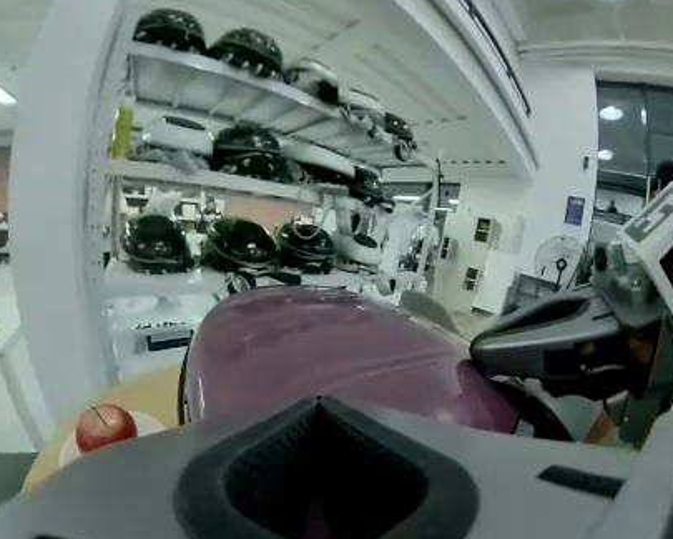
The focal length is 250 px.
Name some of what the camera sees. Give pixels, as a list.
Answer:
- domed lid [311,351]

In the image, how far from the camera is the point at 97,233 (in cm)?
61.2

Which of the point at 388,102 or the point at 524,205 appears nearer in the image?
the point at 388,102

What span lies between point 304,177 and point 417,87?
2138 mm

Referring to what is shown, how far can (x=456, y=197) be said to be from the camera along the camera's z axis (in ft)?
15.632

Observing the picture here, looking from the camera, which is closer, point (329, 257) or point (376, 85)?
point (329, 257)

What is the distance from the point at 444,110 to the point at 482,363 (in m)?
3.385

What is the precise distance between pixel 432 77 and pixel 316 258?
85.04 inches

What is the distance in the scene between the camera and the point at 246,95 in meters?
0.963

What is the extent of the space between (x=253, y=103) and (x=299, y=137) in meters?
0.538

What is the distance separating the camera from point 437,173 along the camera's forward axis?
69.55 inches

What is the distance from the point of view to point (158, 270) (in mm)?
868

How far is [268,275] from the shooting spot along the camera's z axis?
3.567ft

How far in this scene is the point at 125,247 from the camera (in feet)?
2.716

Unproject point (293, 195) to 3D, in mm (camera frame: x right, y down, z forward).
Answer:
(-186, -325, 1060)

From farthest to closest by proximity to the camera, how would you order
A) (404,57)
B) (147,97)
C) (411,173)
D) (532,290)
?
1. (411,173)
2. (532,290)
3. (404,57)
4. (147,97)

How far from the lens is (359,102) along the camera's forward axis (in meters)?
1.164

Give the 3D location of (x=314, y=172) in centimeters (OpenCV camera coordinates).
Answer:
(-9.7, -45.6, 112.7)
